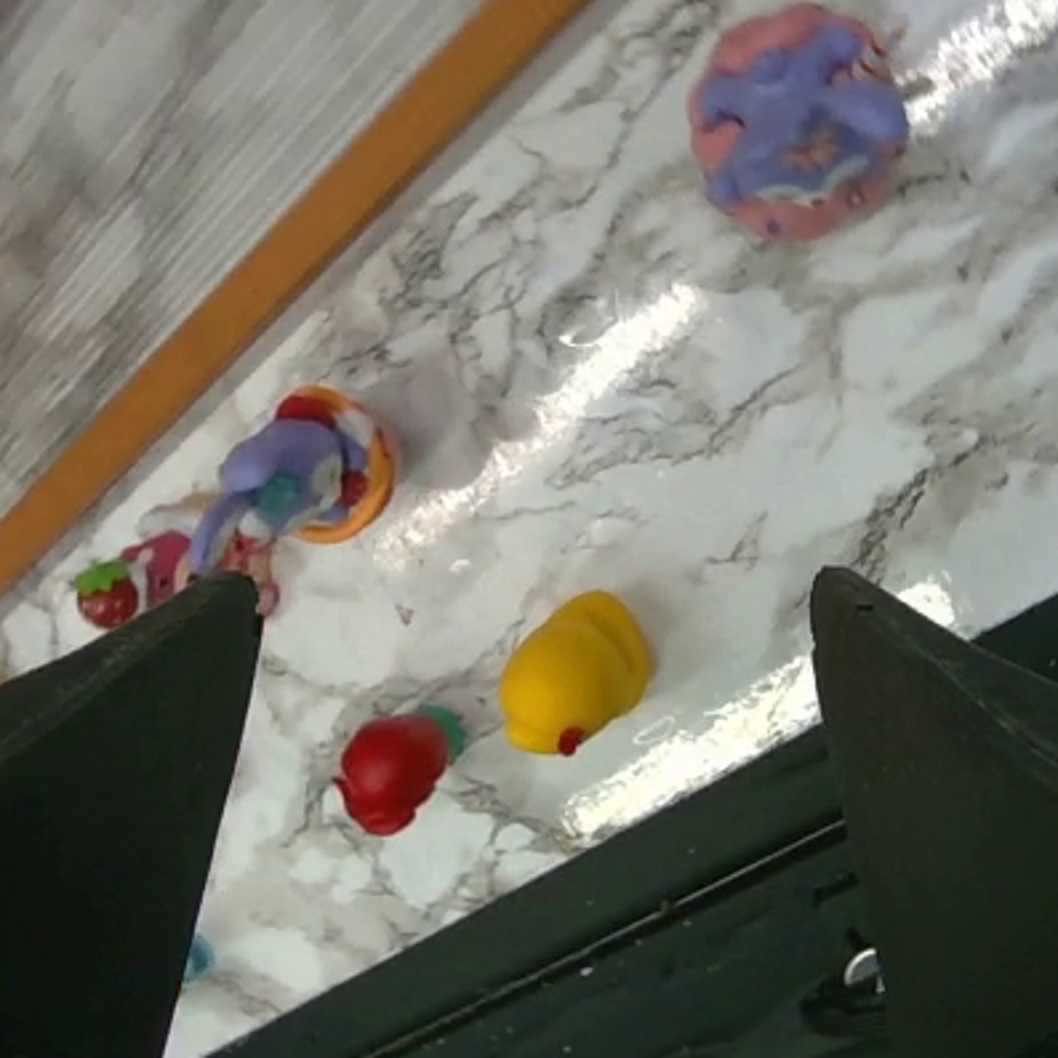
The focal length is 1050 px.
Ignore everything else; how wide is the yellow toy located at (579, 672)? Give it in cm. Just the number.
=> 3.5
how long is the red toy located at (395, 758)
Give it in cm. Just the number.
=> 4.6
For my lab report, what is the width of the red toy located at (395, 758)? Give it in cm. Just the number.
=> 3.2
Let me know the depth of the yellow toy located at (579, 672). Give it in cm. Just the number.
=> 31.5
